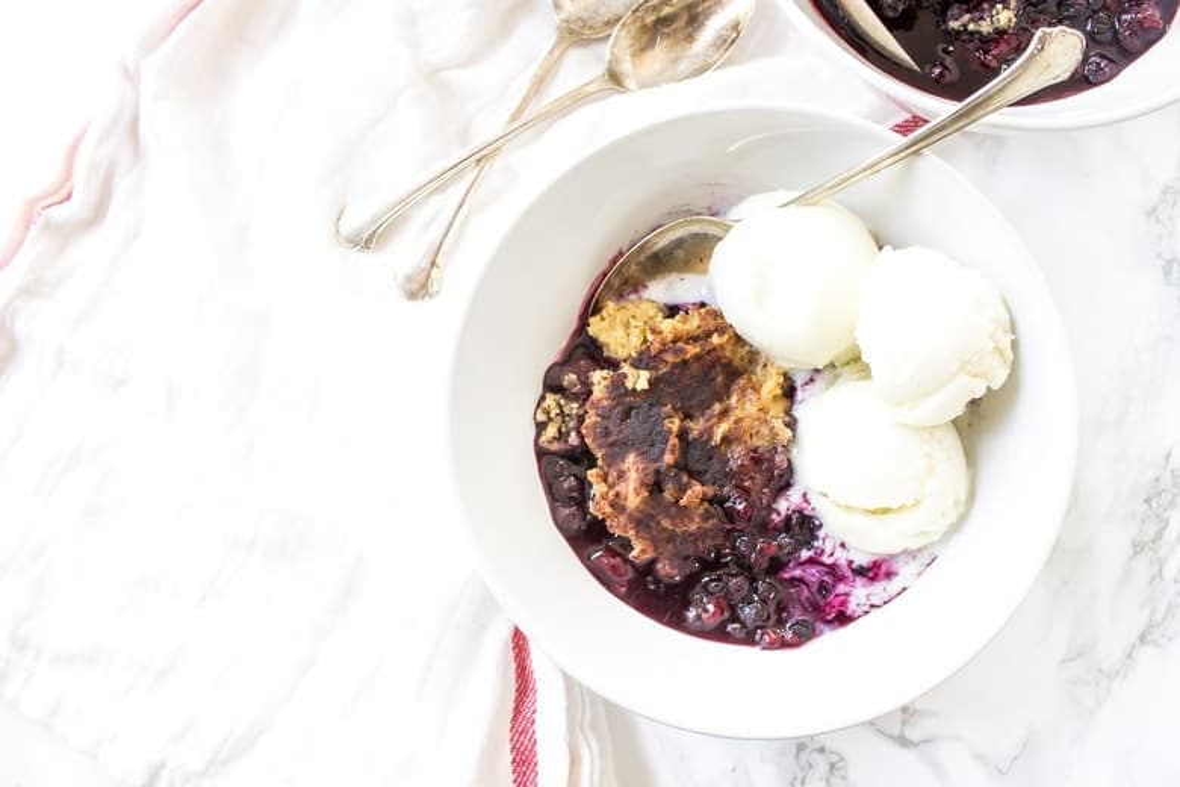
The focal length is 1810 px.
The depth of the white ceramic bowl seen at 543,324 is 25.4 in.
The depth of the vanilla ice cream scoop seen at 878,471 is 24.2 in.
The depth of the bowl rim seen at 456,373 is 24.4 in.
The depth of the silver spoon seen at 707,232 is 25.4 in.
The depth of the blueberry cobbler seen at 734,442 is 24.9 in.
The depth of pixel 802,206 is 24.5 in.
